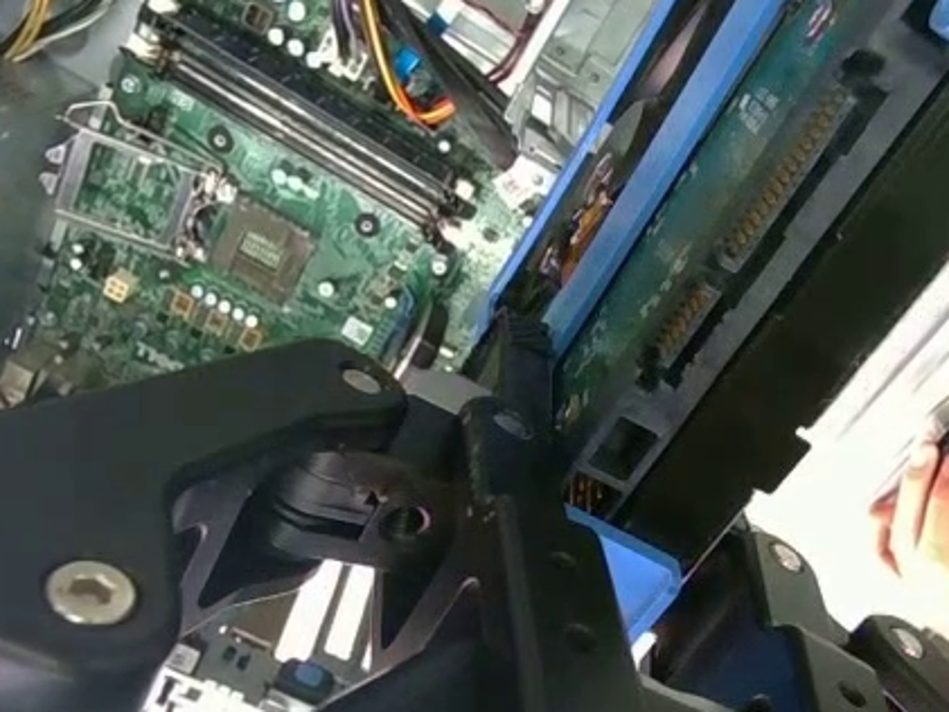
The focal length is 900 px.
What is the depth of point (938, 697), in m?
0.109
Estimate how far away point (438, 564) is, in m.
0.109
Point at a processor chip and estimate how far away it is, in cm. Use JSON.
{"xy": [260, 248], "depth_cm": 43.0}
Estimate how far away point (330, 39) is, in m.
0.361
